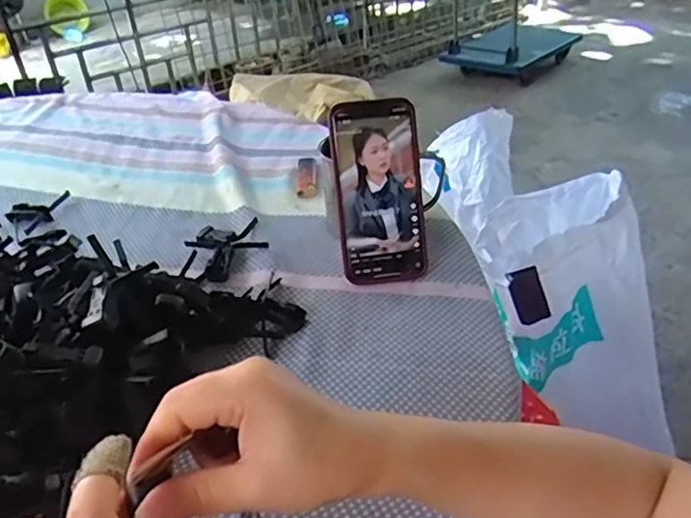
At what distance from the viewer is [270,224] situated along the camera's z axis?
2.026ft

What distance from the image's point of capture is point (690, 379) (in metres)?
1.545

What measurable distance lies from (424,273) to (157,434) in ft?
1.056

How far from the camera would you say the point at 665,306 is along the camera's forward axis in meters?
1.715

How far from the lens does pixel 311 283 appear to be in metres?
0.540

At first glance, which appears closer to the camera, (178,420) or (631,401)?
(178,420)

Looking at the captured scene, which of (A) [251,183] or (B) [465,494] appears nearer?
(B) [465,494]

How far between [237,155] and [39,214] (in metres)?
0.244

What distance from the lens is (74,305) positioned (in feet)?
1.401

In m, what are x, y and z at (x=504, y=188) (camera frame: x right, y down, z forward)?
(0.328, -0.145, 1.218)

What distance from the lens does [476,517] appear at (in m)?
0.320

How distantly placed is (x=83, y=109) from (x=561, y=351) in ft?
2.931

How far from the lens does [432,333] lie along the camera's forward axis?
1.579 ft

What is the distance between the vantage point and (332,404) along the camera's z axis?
0.285 metres

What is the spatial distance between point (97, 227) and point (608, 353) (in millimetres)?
878

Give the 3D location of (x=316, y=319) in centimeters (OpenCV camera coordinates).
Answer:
(-2.5, 5.1, 49.9)

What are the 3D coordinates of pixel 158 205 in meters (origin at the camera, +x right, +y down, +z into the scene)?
(-0.215, -0.061, 0.681)

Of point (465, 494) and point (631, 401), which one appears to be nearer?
point (465, 494)

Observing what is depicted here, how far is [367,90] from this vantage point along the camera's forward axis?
110.91 inches

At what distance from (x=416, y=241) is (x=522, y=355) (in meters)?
0.575

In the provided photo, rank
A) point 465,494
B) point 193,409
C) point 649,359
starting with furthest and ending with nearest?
point 649,359, point 465,494, point 193,409

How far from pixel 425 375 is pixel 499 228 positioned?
0.751m

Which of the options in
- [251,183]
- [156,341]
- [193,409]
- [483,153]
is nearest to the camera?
[193,409]
